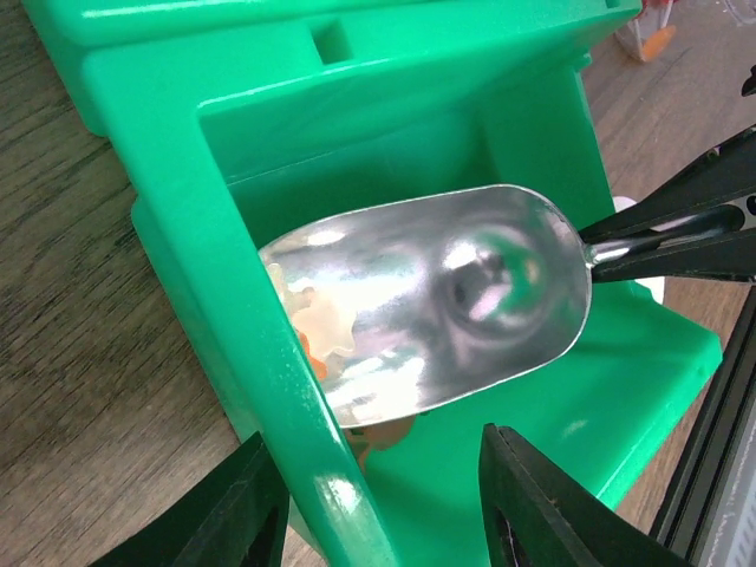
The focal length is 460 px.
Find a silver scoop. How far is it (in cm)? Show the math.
Pixel: (463, 286)
Edge pixels: (505, 184), (549, 362)
Size in the image = sqrt((549 - 505)**2 + (362 - 184)**2) = 183 px
Physical size ~ 5.7 cm
Depth = focal length * physical size / size in the image = 460 * 5.7 / 183 = 14.3 cm
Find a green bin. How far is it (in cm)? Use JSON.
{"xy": [255, 118], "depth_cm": 7.8}
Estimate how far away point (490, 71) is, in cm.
12.6
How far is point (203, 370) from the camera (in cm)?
13.5
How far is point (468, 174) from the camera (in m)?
0.195
